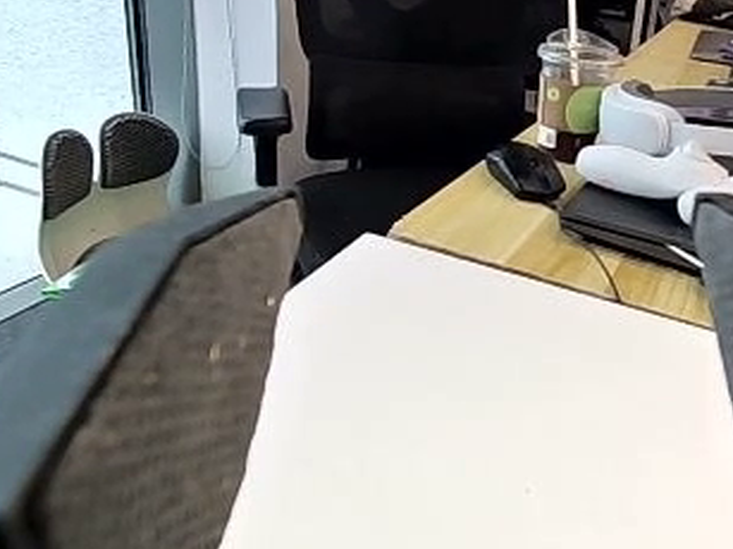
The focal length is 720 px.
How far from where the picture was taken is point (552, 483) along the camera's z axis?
35.3cm

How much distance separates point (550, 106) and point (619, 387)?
429 millimetres

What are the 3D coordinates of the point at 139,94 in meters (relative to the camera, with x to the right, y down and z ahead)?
(-0.534, -0.437, 1.827)

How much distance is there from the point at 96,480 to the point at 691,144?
2.033ft

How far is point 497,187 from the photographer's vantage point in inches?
27.76

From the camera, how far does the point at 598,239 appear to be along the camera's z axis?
58.6 cm

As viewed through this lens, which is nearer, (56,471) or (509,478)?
(56,471)

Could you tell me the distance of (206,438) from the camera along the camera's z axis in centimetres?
8.1

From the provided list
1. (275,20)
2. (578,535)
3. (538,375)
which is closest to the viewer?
(578,535)

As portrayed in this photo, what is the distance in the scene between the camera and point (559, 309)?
19.27 inches

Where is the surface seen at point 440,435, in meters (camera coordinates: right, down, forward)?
(0.039, 0.083, 0.385)

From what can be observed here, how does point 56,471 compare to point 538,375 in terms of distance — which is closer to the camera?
point 56,471

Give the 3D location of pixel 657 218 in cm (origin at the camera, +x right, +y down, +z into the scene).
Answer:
(24.6, -4.6, 58.2)

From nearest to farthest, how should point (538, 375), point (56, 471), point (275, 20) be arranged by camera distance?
point (56, 471), point (538, 375), point (275, 20)

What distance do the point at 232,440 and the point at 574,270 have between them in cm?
50.2

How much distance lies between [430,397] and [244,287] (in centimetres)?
33.5

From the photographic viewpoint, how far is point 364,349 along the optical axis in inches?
17.80

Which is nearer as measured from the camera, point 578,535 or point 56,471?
point 56,471

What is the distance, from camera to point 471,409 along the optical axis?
0.401 metres

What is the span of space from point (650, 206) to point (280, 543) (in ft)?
1.389

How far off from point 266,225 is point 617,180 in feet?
1.878

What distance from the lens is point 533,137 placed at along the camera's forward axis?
0.842 meters

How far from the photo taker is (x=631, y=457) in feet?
1.201
